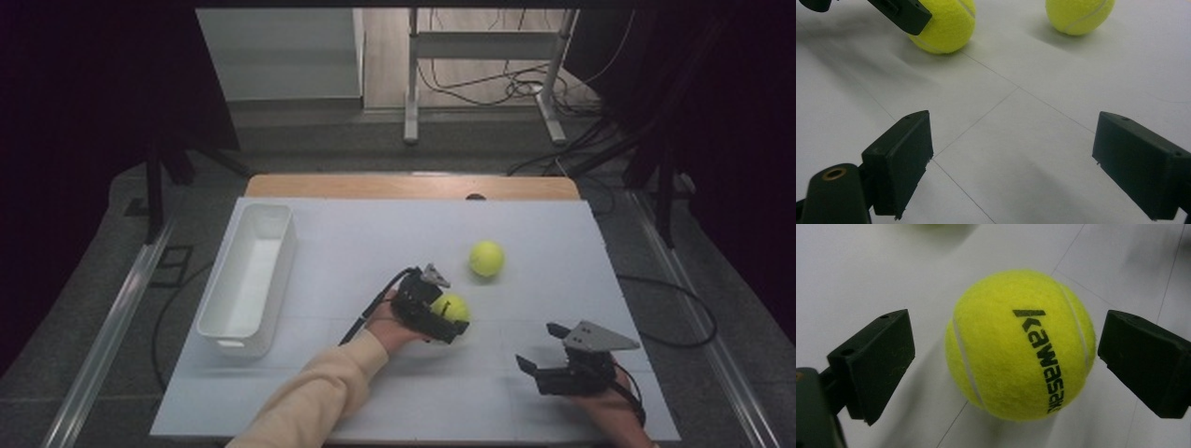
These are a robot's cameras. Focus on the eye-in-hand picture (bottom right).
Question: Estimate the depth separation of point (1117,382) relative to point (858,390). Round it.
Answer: Point (1117,382) is farther by 7 cm.

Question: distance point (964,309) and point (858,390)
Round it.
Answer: Somewhere around 4 cm.

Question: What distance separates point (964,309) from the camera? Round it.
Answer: It's roughly 7 cm from the lens.

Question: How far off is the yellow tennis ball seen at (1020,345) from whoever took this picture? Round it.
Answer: Roughly 6 cm from the viewpoint.

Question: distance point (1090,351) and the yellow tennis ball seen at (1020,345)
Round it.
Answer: They're about 3 cm apart.

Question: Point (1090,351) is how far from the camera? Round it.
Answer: 8 cm from the camera.

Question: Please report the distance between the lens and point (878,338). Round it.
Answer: The depth is 7 cm.

